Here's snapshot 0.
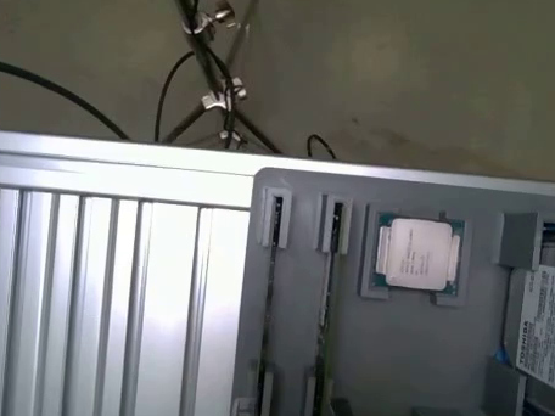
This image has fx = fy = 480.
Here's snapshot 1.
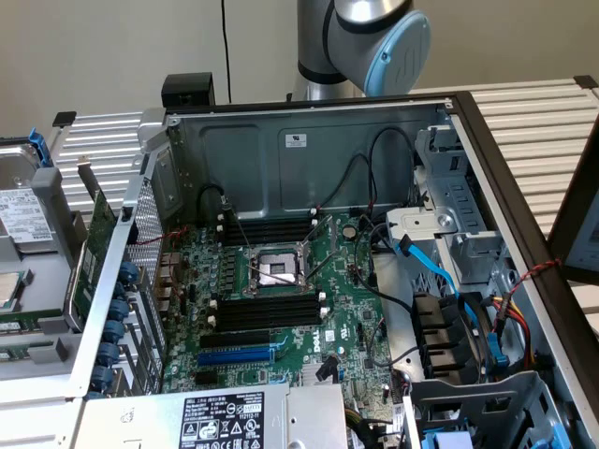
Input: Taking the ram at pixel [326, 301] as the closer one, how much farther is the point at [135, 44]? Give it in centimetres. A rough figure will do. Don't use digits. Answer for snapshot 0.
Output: eighty-eight centimetres
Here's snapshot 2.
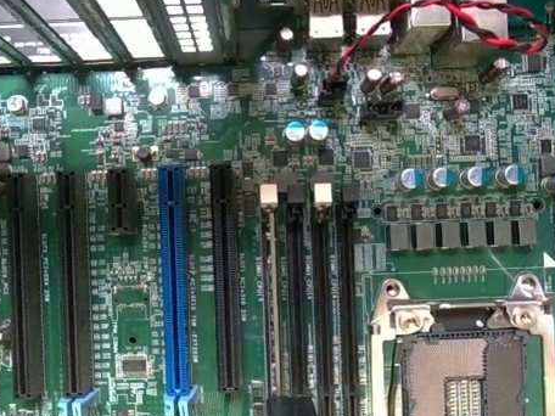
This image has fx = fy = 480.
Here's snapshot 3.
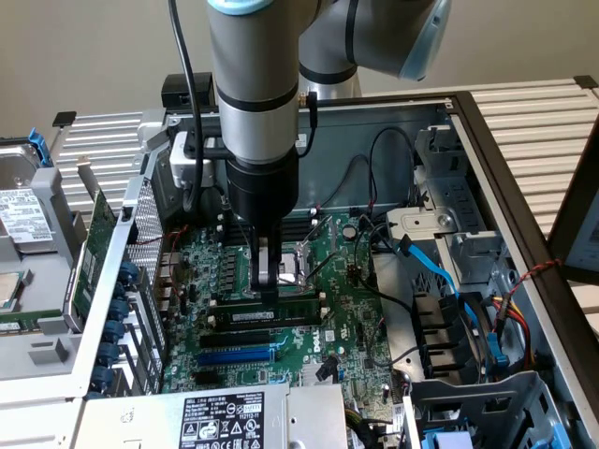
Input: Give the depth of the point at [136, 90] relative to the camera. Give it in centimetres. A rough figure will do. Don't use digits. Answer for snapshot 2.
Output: twenty centimetres
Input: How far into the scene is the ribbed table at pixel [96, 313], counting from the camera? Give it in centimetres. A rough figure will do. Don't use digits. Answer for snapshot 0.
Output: thirty-one centimetres
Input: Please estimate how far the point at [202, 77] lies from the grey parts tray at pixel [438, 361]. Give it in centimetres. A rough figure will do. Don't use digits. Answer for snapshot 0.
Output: one hundred centimetres
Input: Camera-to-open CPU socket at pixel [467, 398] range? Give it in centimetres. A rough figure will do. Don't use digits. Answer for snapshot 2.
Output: nineteen centimetres
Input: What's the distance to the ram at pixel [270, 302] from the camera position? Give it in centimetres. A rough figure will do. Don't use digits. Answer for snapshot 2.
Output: nineteen centimetres
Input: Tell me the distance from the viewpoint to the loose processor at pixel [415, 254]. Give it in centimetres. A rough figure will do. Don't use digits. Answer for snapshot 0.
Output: thirty centimetres
